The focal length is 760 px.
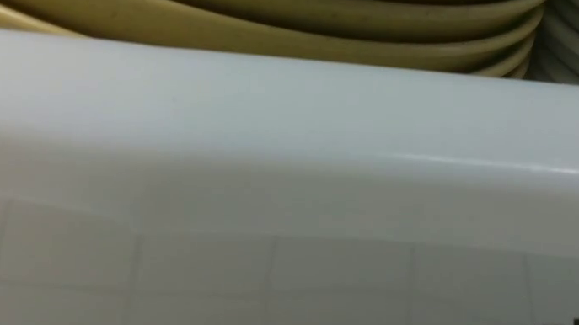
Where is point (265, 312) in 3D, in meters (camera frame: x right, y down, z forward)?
(-0.006, 0.037, 0.186)

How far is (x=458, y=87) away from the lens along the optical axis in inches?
5.79

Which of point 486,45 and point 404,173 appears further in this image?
point 486,45

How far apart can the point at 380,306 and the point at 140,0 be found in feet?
0.299

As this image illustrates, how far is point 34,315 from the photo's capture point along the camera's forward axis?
19.0 cm

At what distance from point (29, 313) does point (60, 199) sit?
69mm

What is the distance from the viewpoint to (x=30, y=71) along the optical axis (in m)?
0.138

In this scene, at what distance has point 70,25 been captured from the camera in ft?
0.612

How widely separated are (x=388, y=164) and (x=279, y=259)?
51mm

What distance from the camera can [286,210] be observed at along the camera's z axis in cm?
13.3

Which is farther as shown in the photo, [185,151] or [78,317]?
[78,317]

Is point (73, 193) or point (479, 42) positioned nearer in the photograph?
point (73, 193)

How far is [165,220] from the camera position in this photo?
13.5 centimetres

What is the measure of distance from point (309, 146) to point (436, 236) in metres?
0.029

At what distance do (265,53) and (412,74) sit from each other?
0.046 metres

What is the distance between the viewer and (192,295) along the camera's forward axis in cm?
18.2

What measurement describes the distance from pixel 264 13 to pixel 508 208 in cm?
8.1

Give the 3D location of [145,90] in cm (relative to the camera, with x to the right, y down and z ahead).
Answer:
(-2.6, -1.3, 13.7)

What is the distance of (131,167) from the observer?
12.8 centimetres

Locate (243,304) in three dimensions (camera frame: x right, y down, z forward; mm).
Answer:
(-11, 35, 184)

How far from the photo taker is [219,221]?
0.134 m
